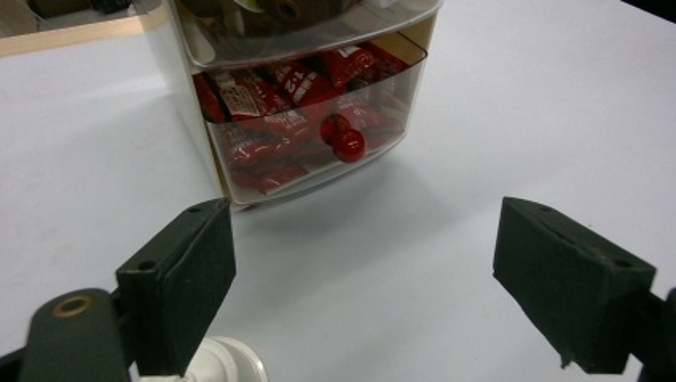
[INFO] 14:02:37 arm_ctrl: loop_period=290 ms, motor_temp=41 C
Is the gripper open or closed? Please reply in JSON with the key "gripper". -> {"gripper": "open"}
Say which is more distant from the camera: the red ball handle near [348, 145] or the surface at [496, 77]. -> The surface at [496, 77]
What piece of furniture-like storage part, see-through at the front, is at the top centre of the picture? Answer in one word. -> Drawer
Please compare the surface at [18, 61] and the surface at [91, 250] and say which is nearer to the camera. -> The surface at [91, 250]
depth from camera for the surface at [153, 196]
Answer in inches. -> 8.5 inches
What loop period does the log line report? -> 290 ms
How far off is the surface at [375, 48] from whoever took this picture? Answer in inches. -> 6.7 inches
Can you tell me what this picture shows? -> Two dark gripper fingers are spread apart over a white tabletop, facing a small drawer unit whose clear-fronted lower drawer holds shiny red packets and has a round red knob.
